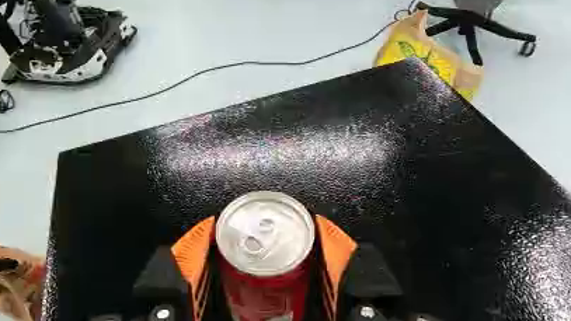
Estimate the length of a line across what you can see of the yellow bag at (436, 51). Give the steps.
Actual size ≈ 40.5 cm
Opposite edges: (389, 33), (482, 68)
Size in pixels = √((482 - 389)² + (68 - 33)²) = 99 px
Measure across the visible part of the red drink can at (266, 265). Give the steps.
Actual size ≈ 4.8 cm
Opposite edges: (221, 259), (308, 272)
Size in pixels = √((308 - 221)² + (272 - 259)²) = 88 px
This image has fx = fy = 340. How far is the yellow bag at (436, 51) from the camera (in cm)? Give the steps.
Distance from the camera = focal length · actual size / size in pixels = 340 · 40.5 / 99 = 139.1 cm
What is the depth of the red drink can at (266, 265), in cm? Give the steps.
Distance from the camera = focal length · actual size / size in pixels = 340 · 4.8 / 88 = 18.5 cm
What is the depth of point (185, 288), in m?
0.134
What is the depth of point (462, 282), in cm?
26.0
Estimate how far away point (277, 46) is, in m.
1.947
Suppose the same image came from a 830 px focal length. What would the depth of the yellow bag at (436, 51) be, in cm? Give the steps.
Distance from the camera = focal length · actual size / size in pixels = 830 · 40.5 / 99 = 339.5 cm
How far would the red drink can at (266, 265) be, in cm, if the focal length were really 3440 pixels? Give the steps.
Distance from the camera = focal length · actual size / size in pixels = 3440 · 4.8 / 88 = 187.6 cm
